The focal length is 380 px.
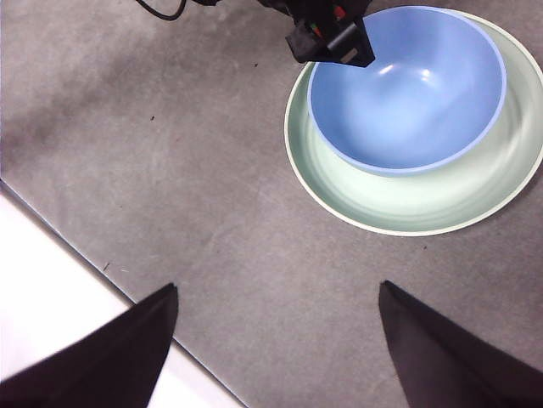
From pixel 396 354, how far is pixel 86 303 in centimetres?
33.3

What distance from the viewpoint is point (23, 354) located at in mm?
361

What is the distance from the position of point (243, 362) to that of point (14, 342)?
233 millimetres

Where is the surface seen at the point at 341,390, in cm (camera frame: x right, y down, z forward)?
(4.7, 13.8, 28.3)

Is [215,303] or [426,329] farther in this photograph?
[215,303]

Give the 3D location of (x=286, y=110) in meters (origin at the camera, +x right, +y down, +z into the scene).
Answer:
(0.007, -0.082, 0.341)

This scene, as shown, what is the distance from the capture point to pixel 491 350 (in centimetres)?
8.1

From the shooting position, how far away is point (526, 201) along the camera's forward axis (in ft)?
0.95

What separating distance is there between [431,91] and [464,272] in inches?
6.16

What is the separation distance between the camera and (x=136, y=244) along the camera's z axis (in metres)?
0.37

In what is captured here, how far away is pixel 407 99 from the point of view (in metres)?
0.34

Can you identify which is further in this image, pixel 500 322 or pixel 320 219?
pixel 320 219

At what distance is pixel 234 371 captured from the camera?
12.10 inches

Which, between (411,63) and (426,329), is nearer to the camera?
(426,329)

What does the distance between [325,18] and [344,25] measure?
1.3 centimetres

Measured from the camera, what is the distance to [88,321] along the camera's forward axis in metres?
0.35

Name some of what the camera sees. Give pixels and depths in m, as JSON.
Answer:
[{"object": "bowl", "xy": [407, 85], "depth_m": 0.341}]

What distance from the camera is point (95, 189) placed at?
1.303ft
